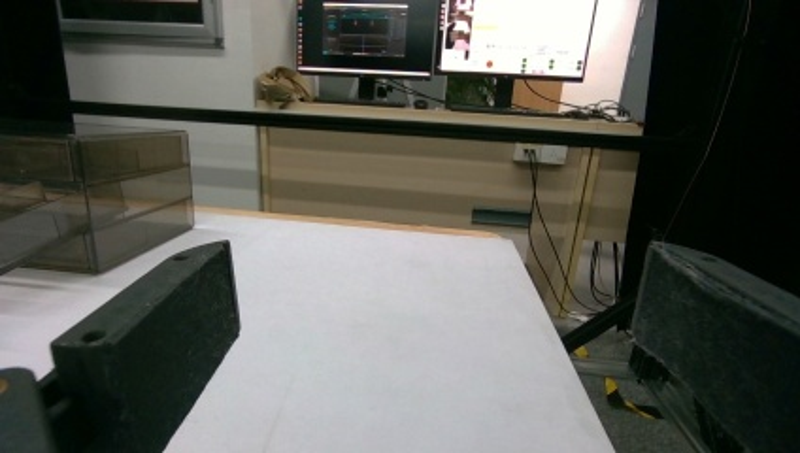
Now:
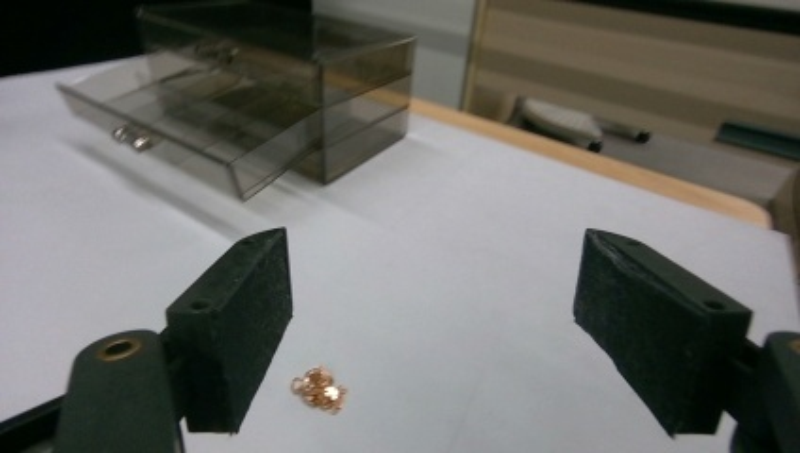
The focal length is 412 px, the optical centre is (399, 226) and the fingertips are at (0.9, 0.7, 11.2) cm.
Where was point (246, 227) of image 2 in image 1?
out of view
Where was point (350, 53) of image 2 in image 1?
[113, 136]
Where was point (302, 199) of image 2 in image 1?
[67, 290]
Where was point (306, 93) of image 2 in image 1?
[63, 170]
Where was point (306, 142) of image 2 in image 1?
[67, 229]
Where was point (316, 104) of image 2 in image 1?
[76, 185]
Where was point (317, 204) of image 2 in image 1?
[88, 292]
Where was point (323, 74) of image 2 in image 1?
[83, 151]
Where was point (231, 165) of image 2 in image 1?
out of view
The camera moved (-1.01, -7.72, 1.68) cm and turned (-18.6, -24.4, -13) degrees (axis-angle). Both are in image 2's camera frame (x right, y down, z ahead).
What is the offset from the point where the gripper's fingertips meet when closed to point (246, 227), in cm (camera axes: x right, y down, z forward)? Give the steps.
In image 1: out of view, so can't triangulate
Depth by eye: about 30.2 cm
Right of the camera = (x - centre x) * depth / focal length = (246 - 399) * 30.2 / 412 = -11.2 cm
Down from the camera = (y - centre y) * depth / focal length = (227 - 226) * 30.2 / 412 = 0.1 cm
Offset = (right, down, depth) - fingertips = (-11.2, 0.1, 30.2) - (0.9, 0.7, 11.2) = (-12.1, -0.6, 19.0) cm
Between the fingers? no
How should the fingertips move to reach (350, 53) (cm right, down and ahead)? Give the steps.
In image 1: (113, 136)
Lens distortion: small
Without the rotation = (113, 136) rotated by (18.6, 24.4, 13) degrees = (341, -35)
Parallax in y = -35 - 53 = -88 px
Pixels from centre = -35 - 226 = -261 px
Depth = (focal length * move down - pixels from centre * move ahead) / parallax = (412 * (-7.72) - (-261) * 1.68) / (-88) = (-3180.64 - (-438.48)) / (-88) = -2742.16 / (-88) = 31.2 cm
Right of the camera = (x - centre x) * depth / focal length = (350 - 399) * 31.2 / 412 = -3.7 cm
Down from the camera = (y - centre y) * depth / focal length = (53 - 226) * 31.2 / 412 = -13.1 cm
Offset = (right, down, depth) - fingertips = (-3.7, -13.1, 31.2) - (0.9, 0.7, 11.2) = (-4.6, -13.8, 20.0) cm
Between the fingers? no
